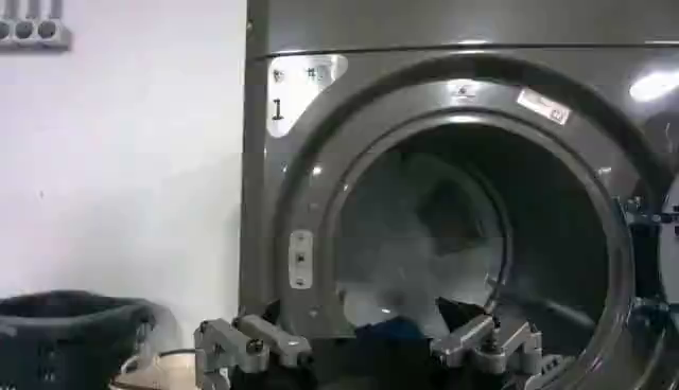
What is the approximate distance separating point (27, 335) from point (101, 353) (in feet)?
0.047

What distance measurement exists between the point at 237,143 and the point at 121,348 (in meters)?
0.060

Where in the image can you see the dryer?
[265,213]

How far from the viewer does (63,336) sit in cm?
7.4

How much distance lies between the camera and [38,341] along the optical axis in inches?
2.90

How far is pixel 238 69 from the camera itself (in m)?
0.106

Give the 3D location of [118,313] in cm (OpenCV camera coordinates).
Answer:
(-5.4, 2.8, 8.4)

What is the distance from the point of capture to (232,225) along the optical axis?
0.099 m

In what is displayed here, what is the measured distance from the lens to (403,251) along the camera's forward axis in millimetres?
89

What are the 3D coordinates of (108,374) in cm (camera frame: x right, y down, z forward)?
(-5.3, 4.1, 8.0)

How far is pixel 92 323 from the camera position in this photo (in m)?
0.078

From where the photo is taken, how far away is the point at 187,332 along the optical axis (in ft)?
0.312

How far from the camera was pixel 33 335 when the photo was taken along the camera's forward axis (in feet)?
0.241
